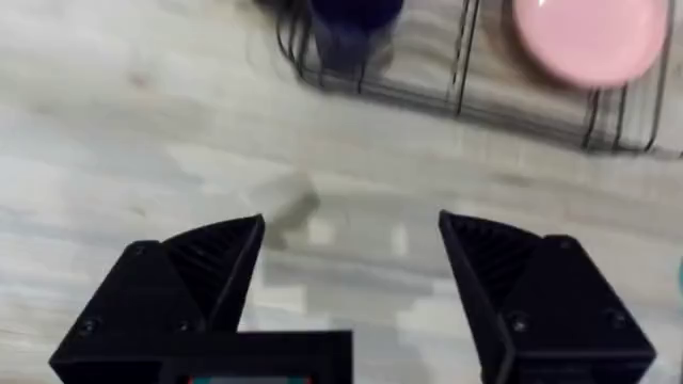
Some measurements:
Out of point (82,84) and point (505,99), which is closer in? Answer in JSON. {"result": "point (82,84)"}
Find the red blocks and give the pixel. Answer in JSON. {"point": null}
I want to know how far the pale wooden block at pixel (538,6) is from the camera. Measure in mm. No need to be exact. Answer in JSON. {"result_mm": null}
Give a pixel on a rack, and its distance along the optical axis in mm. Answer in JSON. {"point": [469, 101], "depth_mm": 435}
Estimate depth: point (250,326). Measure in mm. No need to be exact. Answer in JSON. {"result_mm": 386}
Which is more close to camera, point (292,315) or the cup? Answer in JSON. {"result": "cup"}
